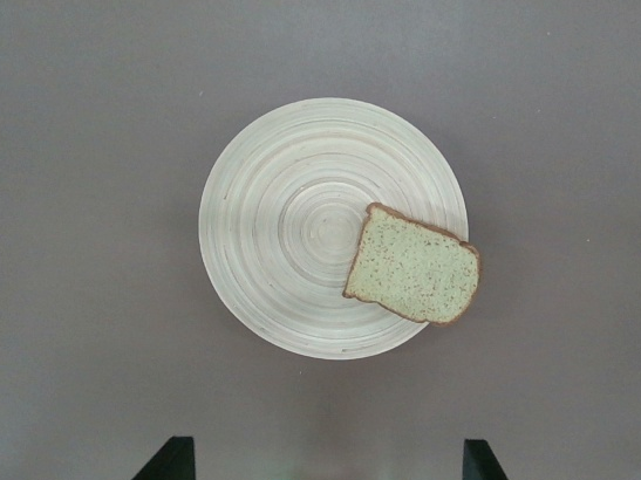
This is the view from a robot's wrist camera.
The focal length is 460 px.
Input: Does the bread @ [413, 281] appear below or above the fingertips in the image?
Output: above
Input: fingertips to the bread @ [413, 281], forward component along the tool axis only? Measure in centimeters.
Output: 35.0 centimeters
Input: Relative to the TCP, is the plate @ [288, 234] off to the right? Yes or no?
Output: no
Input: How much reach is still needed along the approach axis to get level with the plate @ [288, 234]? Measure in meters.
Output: 0.375 meters
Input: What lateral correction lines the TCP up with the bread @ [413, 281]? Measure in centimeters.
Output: 6.9 centimeters right
